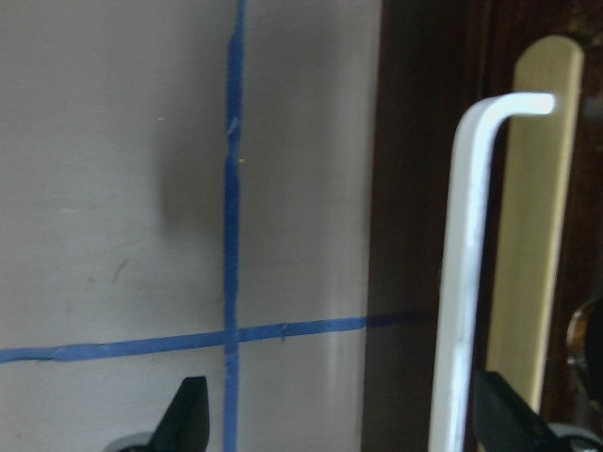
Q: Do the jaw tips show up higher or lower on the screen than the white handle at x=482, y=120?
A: lower
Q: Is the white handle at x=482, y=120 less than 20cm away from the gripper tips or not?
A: yes
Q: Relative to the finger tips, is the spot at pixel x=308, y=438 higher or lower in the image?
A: lower
